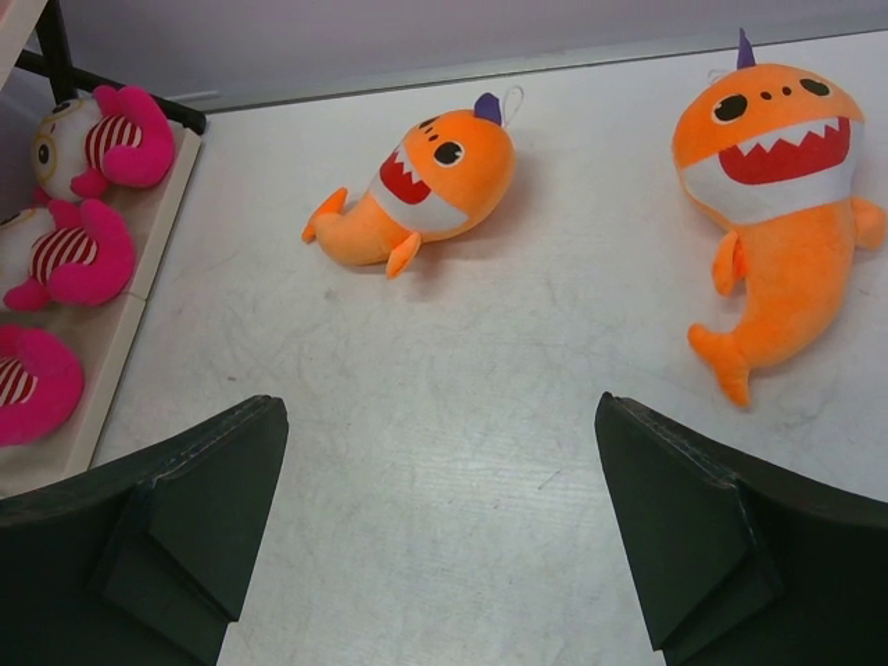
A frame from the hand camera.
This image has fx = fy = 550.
- quick check: the rounded orange shark at <766, 144> left or right of the tool tip
- Pretty sure it's right.
- From the fingertips, how far forward (along the gripper axis) is the rounded orange shark at <766, 144>, in cm? Roughly is fine.
- 24 centimetres along the approach axis.
